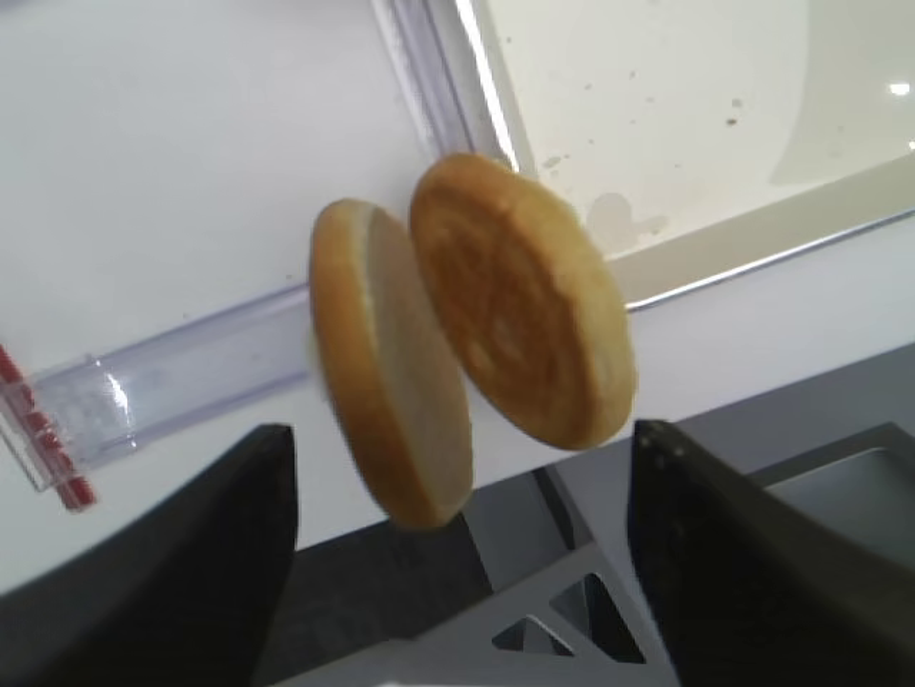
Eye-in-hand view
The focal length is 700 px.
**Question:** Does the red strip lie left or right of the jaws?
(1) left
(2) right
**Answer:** (1) left

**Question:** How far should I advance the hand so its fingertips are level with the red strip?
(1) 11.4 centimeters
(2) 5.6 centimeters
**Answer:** (1) 11.4 centimeters

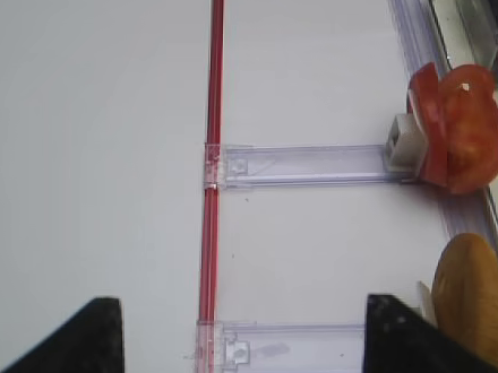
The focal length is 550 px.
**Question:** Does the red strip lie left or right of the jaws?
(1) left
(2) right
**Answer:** (1) left

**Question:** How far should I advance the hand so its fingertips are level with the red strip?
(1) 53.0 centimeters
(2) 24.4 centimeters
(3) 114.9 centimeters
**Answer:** (2) 24.4 centimeters

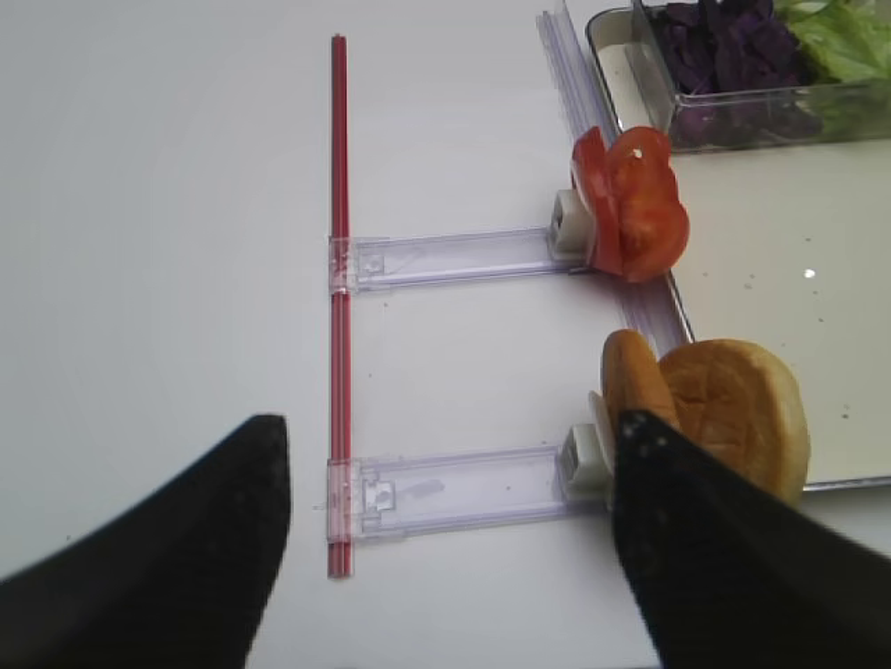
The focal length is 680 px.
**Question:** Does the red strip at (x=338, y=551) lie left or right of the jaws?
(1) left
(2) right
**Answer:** (1) left

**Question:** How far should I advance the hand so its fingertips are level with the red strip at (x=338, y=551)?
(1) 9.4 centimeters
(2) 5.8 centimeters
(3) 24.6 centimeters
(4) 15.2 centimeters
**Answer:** (4) 15.2 centimeters

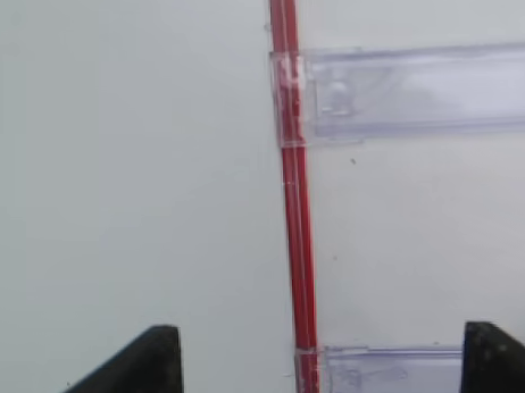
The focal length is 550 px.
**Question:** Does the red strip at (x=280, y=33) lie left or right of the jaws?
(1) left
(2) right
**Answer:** (1) left

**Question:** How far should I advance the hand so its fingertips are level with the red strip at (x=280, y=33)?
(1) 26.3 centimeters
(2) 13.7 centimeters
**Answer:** (2) 13.7 centimeters

